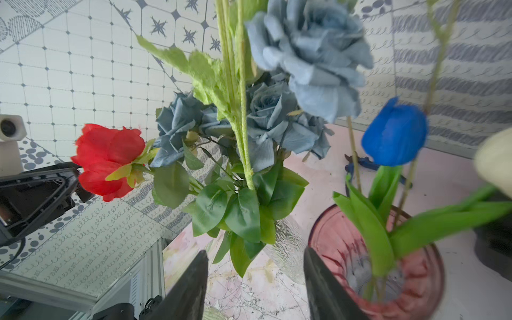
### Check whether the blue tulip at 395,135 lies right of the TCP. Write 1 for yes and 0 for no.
1

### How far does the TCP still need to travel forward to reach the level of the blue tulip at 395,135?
about 52 millimeters

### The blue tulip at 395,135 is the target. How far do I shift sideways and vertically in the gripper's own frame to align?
right: 94 millimeters, up: 46 millimeters

